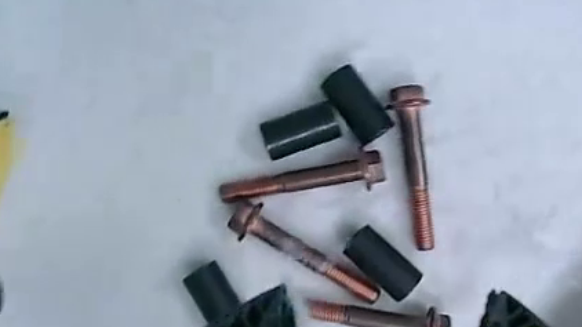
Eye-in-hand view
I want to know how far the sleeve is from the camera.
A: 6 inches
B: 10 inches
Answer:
B: 10 inches
